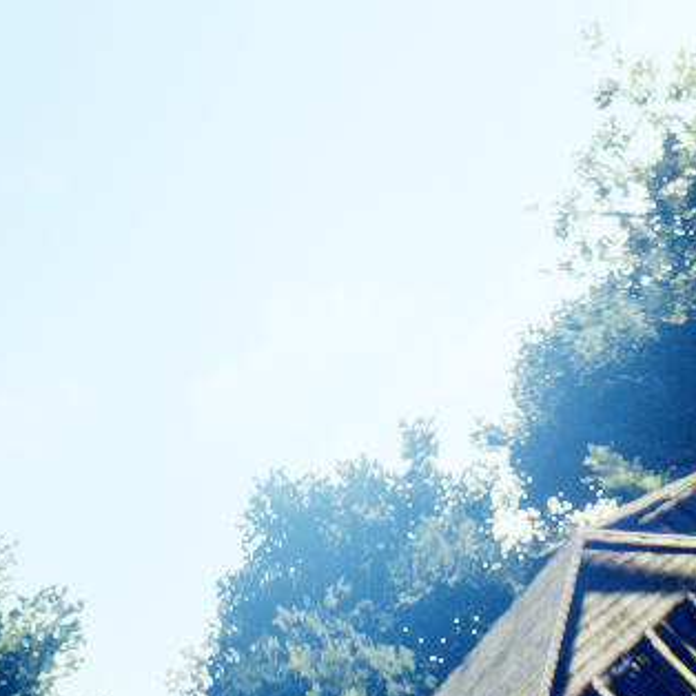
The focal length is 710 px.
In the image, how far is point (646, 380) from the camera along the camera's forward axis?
80.0m

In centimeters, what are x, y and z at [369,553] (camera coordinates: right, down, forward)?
(148, 1600, 5665)

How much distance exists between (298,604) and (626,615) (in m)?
36.9

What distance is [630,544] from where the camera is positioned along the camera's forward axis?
17036mm

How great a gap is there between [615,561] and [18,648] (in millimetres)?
31856

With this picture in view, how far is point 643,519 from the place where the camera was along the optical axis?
34576 mm

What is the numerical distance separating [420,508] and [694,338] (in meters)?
40.6

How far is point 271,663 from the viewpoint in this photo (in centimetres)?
4265

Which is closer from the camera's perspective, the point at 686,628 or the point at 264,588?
the point at 686,628

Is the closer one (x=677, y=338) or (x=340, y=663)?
(x=340, y=663)

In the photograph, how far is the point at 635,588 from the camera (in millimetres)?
16469

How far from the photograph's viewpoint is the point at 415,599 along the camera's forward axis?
46.3 metres

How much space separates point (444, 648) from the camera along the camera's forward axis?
50448 mm

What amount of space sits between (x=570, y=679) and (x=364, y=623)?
121 feet

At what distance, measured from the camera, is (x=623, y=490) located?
67.0 meters

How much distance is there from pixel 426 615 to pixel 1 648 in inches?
1055

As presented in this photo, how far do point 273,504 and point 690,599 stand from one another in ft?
136

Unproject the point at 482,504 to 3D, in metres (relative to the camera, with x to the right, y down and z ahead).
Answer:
(9.66, 11.36, 53.19)

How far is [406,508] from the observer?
55903 mm

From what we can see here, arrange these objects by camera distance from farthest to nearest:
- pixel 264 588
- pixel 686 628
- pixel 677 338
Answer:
pixel 677 338 > pixel 264 588 > pixel 686 628

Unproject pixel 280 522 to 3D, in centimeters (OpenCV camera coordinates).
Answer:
(-537, 1335, 5519)

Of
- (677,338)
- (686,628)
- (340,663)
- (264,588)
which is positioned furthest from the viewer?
(677,338)

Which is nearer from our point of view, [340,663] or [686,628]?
[686,628]
